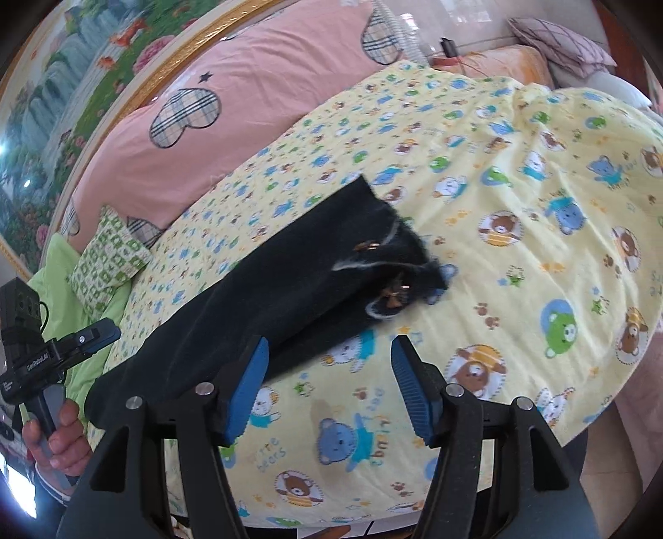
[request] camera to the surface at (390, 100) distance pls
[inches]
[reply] 15.2 in
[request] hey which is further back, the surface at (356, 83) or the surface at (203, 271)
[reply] the surface at (356, 83)
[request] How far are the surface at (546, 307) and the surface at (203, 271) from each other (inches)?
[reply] 18.5 in
